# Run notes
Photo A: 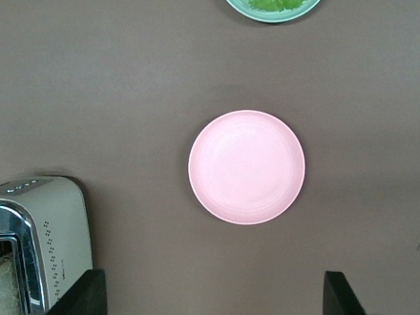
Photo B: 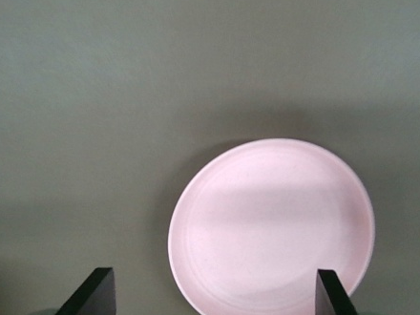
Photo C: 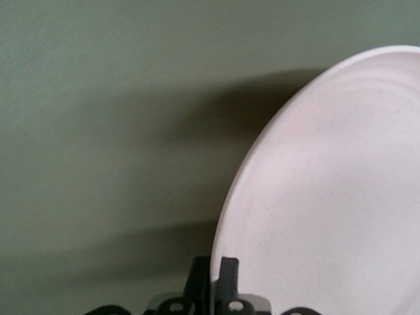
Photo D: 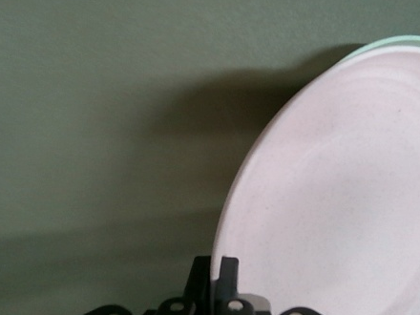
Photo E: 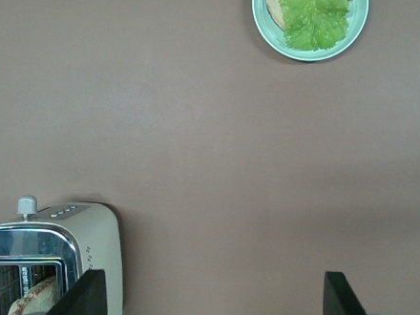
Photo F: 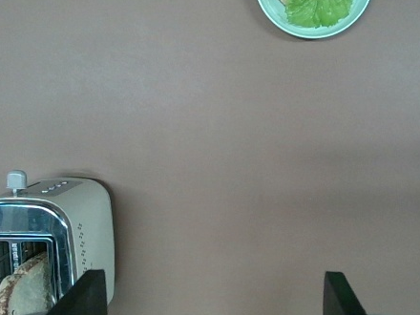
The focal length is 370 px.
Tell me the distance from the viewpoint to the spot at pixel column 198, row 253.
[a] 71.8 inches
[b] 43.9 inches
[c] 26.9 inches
c
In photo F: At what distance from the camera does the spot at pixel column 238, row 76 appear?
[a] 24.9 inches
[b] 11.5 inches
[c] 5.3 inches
a
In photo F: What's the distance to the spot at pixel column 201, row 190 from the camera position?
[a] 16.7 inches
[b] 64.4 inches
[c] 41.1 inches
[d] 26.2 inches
d
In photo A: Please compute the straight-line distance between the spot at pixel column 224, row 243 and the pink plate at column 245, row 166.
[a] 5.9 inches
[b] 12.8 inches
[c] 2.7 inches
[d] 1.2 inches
a
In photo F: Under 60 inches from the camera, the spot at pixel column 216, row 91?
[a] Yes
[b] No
a
